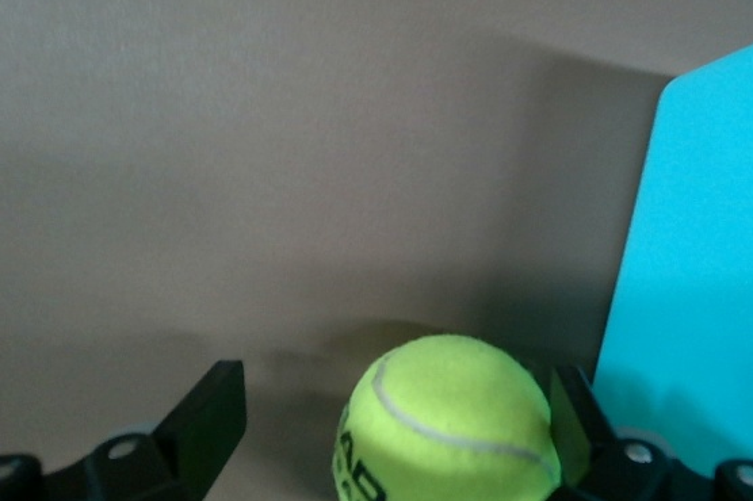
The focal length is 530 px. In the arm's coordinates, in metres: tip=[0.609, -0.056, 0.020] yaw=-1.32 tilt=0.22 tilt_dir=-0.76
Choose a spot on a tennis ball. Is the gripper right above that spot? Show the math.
Tennis ball: at (450, 420)
Where the gripper would land: (402, 377)
Error right in the image ≈ 0.008 m
Error up in the image ≈ 0.001 m
Image right, in the arm's axes = (cos(yaw), sin(yaw)) = (cos(-1.32), sin(-1.32)) = (0.248, -0.969)
Image up, in the arm's axes = (-sin(yaw), cos(yaw)) = (0.969, 0.248)
Move = error right × image right + error up × image up = 0.008 × (0.248, -0.969) + 0.001 × (0.969, 0.248) = (0.003, -0.008) m
Goal = tip + move = (0.609, -0.056) + (0.003, -0.008) = (0.612, -0.064) m
Length of the move = √(0.003² + (-0.008)²) = 0.009 m
Lined up (within 0.02 m)? 0.009 < 0.02, so yes
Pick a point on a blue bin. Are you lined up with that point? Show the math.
Blue bin: at (738, 267)
Where the gripper would land: (402, 377)
Error right in the image ≈ 0.084 m
Error up in the image ≈ 0.037 m
Image right, in the arm's axes = (cos(yaw), sin(yaw)) = (cos(-1.32), sin(-1.32)) = (0.248, -0.969)
Image up, in the arm's axes = (-sin(yaw), cos(yaw)) = (0.969, 0.248)
Move = error right × image right + error up × image up = 0.084 × (0.248, -0.969) + 0.037 × (0.969, 0.248) = (0.057, -0.072) m
Goal = tip + move = (0.609, -0.056) + (0.057, -0.072) = (0.666, -0.128) m
Length of the move = √(0.057² + (-0.072)²) = 0.092 m
Lined up (within 0.02 m)? 0.092 ≥ 0.02, so no
